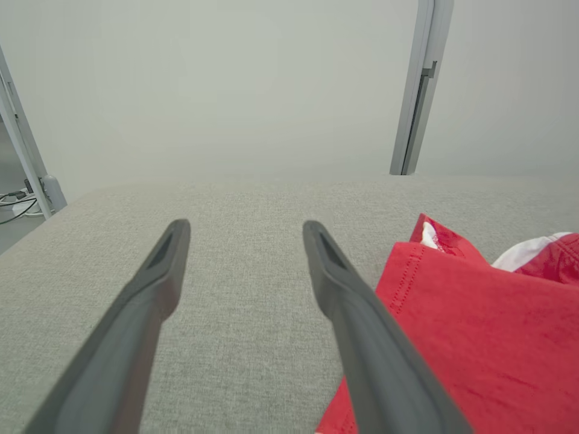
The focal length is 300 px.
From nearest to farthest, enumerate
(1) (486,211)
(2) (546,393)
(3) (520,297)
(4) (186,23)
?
1. (2) (546,393)
2. (3) (520,297)
3. (1) (486,211)
4. (4) (186,23)

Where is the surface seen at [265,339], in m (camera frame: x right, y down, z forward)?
(-0.018, 0.089, 0.216)

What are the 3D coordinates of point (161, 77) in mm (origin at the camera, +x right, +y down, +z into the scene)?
(-301, -331, 659)

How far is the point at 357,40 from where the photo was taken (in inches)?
24.62

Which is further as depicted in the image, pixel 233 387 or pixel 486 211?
pixel 486 211

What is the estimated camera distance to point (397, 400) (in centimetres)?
5.7

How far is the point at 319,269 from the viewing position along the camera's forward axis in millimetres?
87

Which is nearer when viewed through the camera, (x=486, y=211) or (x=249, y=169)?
(x=486, y=211)

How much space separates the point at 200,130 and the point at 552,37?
78.5cm

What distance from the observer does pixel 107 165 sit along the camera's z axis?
2.552ft

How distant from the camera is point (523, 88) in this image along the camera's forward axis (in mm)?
678

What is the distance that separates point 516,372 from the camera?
166 millimetres

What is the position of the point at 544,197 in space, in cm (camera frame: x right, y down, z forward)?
(32.3, -2.5, 40.3)

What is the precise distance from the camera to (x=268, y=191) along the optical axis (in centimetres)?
42.2

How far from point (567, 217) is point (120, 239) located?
51.0cm

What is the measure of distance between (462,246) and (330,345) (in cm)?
13.2

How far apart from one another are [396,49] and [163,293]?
0.722 metres

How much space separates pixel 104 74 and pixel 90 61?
0.040 metres

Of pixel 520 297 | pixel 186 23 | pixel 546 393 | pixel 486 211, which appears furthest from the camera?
pixel 186 23

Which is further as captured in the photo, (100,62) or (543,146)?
(543,146)

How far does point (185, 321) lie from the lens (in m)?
0.226

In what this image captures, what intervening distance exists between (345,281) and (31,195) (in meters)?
1.614

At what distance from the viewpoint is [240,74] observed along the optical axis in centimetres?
65.8
